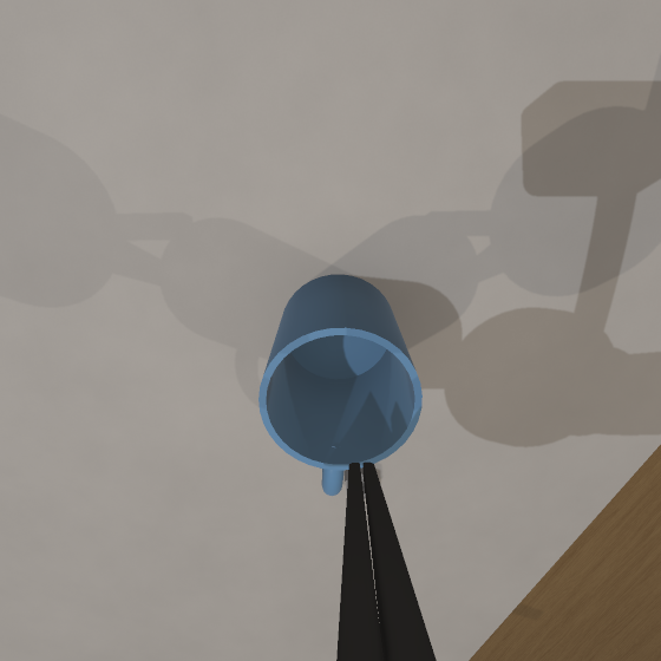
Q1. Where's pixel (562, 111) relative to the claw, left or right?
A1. right

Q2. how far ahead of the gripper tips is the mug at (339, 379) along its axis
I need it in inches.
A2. 4.0 inches

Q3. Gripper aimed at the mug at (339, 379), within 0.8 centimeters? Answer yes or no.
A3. no

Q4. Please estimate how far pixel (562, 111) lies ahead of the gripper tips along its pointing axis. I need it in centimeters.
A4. 10.6 centimeters

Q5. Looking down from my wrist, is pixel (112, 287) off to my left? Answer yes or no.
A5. yes

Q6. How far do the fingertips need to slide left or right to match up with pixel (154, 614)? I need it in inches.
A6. left 5.8 inches

